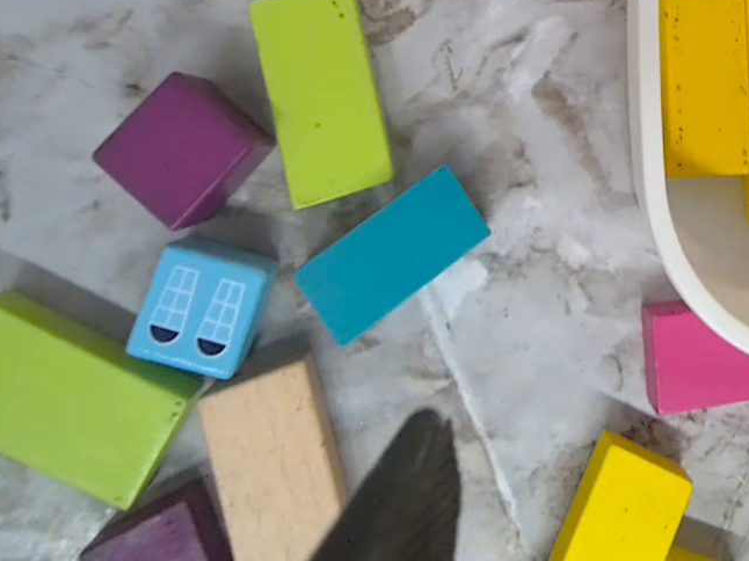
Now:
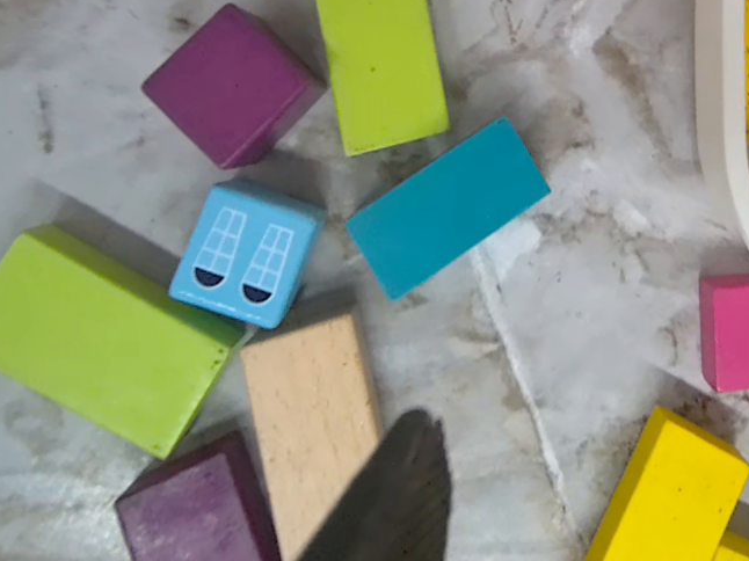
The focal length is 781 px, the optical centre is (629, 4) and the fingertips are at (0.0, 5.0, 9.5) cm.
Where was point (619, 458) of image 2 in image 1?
[569, 483]
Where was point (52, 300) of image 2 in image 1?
[13, 364]
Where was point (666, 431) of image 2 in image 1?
[611, 455]
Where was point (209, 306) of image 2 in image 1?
[165, 361]
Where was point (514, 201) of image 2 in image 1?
[458, 243]
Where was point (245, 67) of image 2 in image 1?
[192, 130]
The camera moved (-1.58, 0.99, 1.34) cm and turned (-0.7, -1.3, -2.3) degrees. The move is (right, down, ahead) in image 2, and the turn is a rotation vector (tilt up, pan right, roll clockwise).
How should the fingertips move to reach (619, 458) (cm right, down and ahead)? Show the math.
Match in image 1: (569, 483)
Lens distortion: small
Corrected for the turn = (569, 483) rotated by (0.7, 1.3, 2.3) degrees = (568, 467)
Disparity in x = 568 - 619 = -51 px
Pixels from centre = 568 - 629 = -61 px
Depth = (focal length * move right - pixels from centre * move ahead) / disparity = (781 * (-1.58) - (-61) * 1.34) / (-51) = (-1233.98 - (-81.74)) / (-51) = -1152.24 / (-51) = 22.6 cm
Right of the camera: about -0.3 cm
Down from the camera: about 12.3 cm
From the fingertips = (right, down, depth) - fingertips = (-0.3, 12.3, 22.6) - (0.0, 5.0, 9.5) = (-0.3, 7.3, 13.1) cm
If I closed now, would that point be between the fingertips? no
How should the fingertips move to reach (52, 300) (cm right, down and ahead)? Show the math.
Match in image 1: (13, 364)
Lens distortion: small, but non-square pixels can throw off triangulation
Estimated depth: about 19.6 cm
Right of the camera: about -14.5 cm
Down from the camera: about 6.9 cm
From the fingertips = (right, down, depth) - fingertips = (-14.5, 6.9, 19.6) - (0.0, 5.0, 9.5) = (-14.5, 1.9, 10.1) cm
If I closed now, would that point be between the fingertips? no
